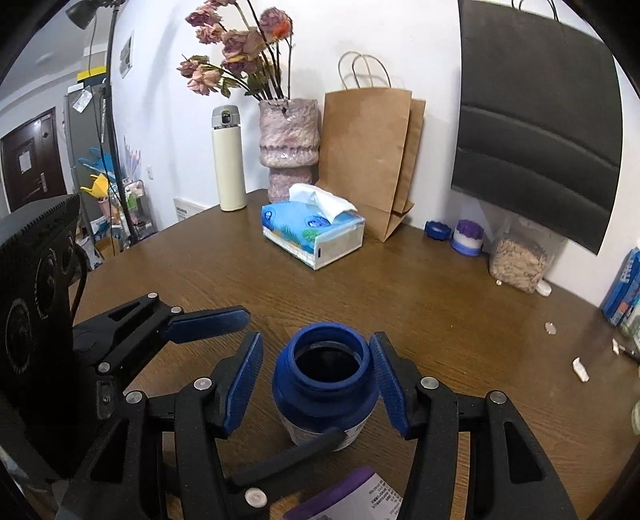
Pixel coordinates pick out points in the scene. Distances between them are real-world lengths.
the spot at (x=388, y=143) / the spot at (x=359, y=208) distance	13 cm
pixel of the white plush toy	no white plush toy visible
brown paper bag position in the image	(x=368, y=152)
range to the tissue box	32 cm
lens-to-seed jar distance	29 cm
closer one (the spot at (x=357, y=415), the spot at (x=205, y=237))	the spot at (x=357, y=415)
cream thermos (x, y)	(x=229, y=160)
